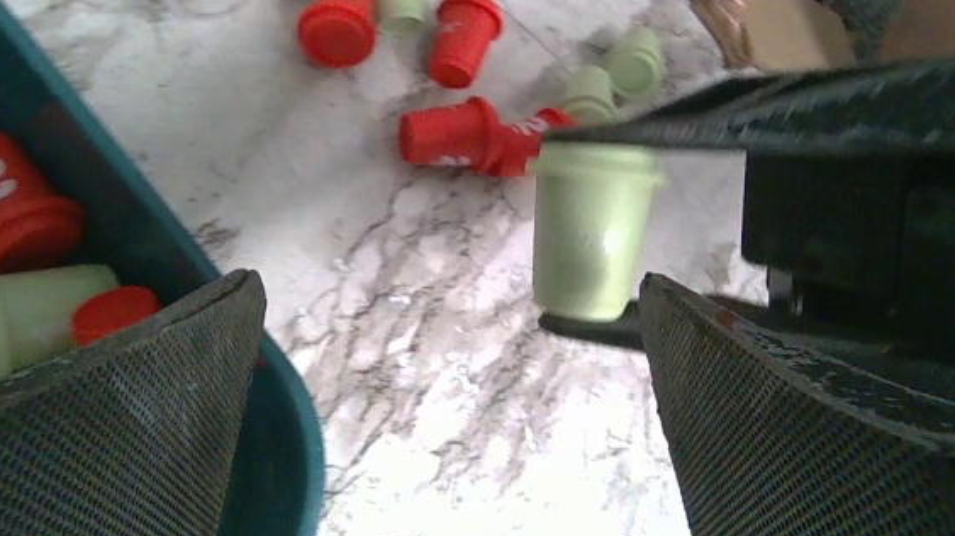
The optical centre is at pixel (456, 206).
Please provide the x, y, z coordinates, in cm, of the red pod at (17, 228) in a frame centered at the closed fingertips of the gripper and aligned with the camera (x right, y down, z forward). (-12.8, -1.1, 5.2)
